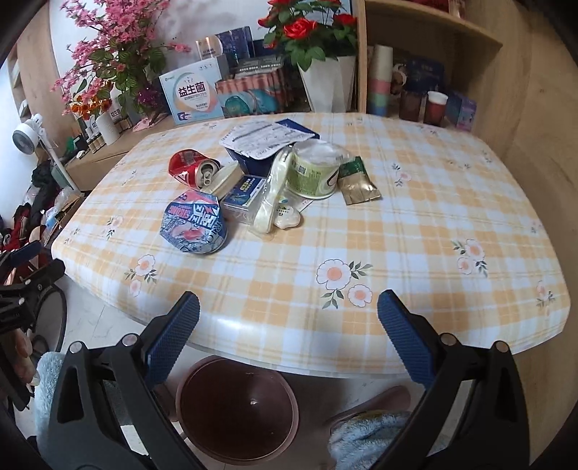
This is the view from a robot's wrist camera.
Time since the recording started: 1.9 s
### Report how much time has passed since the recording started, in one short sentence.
1.9 s have passed since the recording started.

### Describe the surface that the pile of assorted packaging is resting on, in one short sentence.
It is resting on a table with a yellow and white checked floral cover.

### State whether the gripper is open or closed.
It is open.

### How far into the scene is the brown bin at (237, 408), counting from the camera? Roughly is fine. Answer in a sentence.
The brown bin at (237, 408) is at a depth of 18in.

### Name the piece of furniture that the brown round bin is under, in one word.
Table

